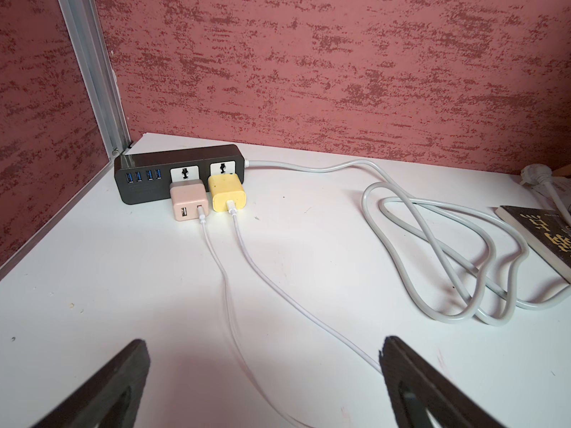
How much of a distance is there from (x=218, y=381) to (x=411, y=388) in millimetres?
140

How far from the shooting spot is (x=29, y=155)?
271 mm

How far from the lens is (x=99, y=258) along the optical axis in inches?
8.88

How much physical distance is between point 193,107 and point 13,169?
0.843 feet

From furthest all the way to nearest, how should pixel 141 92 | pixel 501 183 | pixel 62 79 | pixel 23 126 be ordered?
1. pixel 501 183
2. pixel 141 92
3. pixel 62 79
4. pixel 23 126

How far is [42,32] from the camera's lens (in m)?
0.273

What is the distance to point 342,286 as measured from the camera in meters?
0.251

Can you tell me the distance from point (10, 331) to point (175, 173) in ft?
0.639

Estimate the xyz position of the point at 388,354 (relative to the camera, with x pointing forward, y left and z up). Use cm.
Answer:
(9.5, -3.8, -4.9)

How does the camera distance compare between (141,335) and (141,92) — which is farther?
(141,92)

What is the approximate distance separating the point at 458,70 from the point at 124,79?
0.539 m

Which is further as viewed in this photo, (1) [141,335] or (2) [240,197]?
(2) [240,197]

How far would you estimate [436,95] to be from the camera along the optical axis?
0.419 m

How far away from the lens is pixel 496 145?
0.478m

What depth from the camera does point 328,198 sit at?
1.185ft

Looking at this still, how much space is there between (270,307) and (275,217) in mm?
120

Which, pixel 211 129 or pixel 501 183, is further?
pixel 501 183

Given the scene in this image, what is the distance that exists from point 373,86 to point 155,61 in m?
0.356

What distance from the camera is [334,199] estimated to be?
1.192ft

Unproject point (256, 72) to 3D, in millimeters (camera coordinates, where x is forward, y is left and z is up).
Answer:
(386, 49, 214)

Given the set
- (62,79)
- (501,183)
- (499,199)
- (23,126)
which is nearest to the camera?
(23,126)

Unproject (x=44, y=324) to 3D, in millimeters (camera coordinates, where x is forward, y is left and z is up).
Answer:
(175, 192, -82)

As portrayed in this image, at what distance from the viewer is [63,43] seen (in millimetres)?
306
